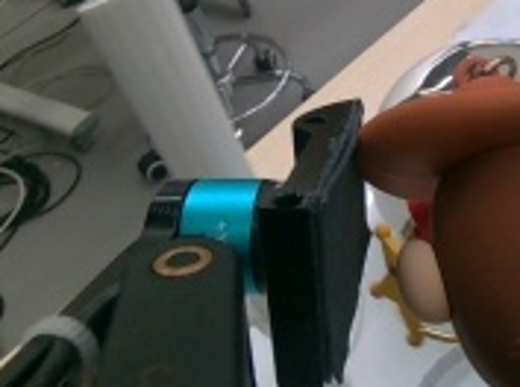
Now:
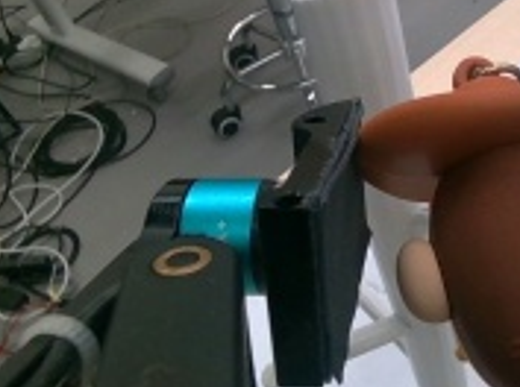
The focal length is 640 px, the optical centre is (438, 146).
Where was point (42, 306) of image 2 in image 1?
out of view
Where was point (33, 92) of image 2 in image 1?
out of view
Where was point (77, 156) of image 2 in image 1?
out of view
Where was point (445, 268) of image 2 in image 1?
on the gripper
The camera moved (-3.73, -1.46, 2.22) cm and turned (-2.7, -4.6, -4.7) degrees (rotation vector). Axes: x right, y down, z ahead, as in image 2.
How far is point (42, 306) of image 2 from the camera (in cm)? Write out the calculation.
In image 1: out of view, so can't triangulate
Depth by eye ~ 112.0 cm
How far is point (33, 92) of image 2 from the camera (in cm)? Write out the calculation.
In image 1: out of view, so can't triangulate
Depth by eye ~ 152.6 cm
